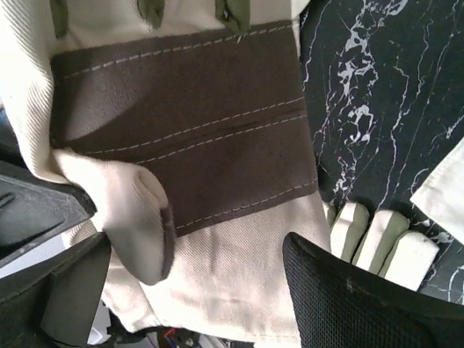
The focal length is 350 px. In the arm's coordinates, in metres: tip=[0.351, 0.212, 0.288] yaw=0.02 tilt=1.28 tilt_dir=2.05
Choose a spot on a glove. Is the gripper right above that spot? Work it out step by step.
Glove: at (152, 95)
Spot straight below the gripper: (197, 238)
Offset right in the image ≈ 0.021 m (measured in the arm's xy plane; from this camera angle, the point appears left of the landing spot)
Offset up in the image ≈ 0.049 m
Image right, in the arm's axes = (cos(yaw), sin(yaw)) = (cos(0.02), sin(0.02)) = (1.000, 0.020)
Image up, in the arm's axes = (-sin(yaw), cos(yaw)) = (-0.020, 1.000)
Move = offset right × image right + offset up × image up = 0.021 × (1.000, 0.020) + 0.049 × (-0.020, 1.000) = (0.020, 0.049) m
Target = tip + move = (0.351, 0.212) + (0.020, 0.049) = (0.371, 0.261) m
Distance to move = √(0.020² + 0.049²) = 0.053 m
Lined up (within 0.02 m)? 0.053 ≥ 0.02, so no
